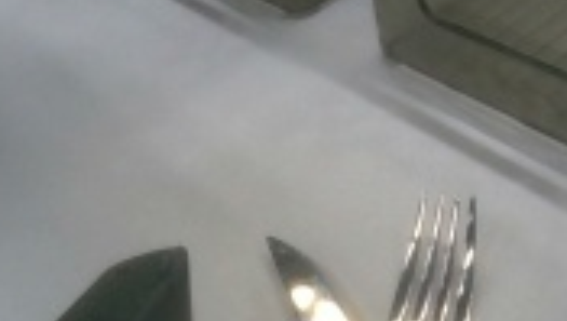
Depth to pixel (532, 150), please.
Roughly 253 mm.
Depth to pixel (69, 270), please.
Roughly 262 mm.
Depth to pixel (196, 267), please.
Roughly 249 mm.
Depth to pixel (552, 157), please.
Roughly 248 mm.
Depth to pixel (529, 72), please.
Roughly 244 mm.
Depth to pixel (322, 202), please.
Roughly 258 mm.
